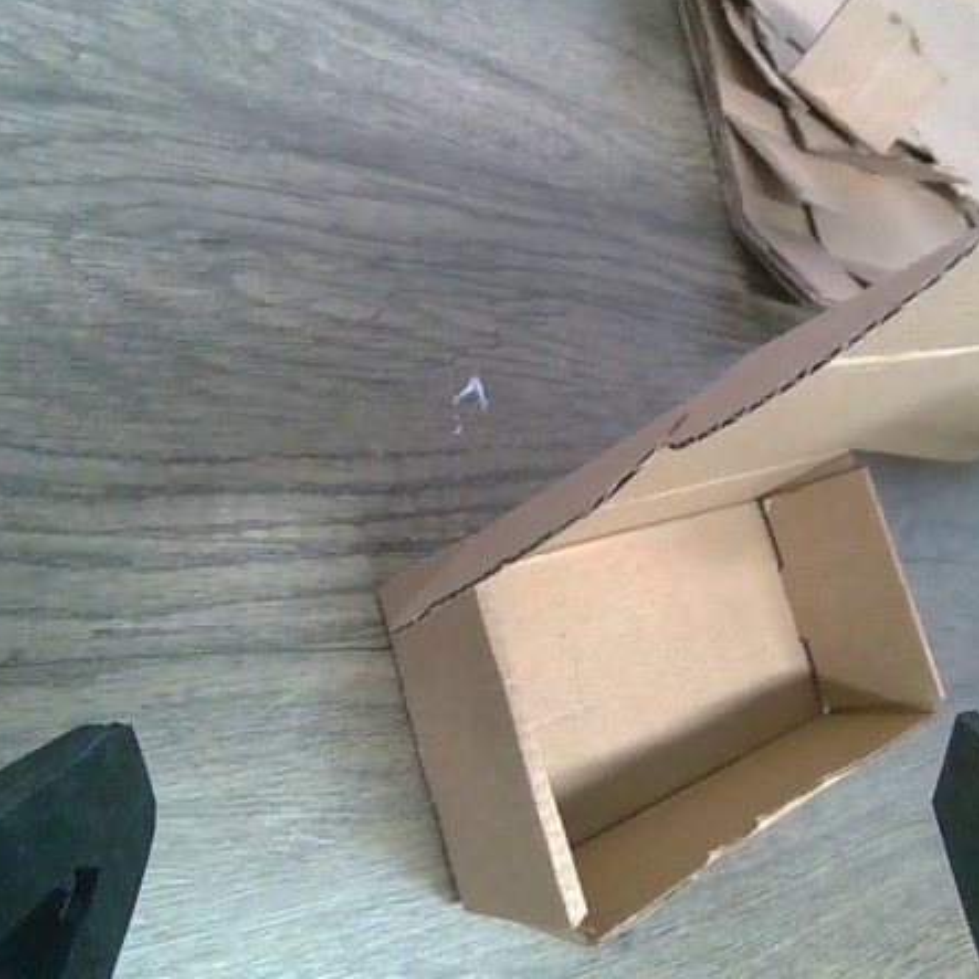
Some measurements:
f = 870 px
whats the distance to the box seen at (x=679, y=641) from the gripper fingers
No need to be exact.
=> Roughly 0.22 meters
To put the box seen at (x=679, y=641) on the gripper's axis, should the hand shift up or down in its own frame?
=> Down
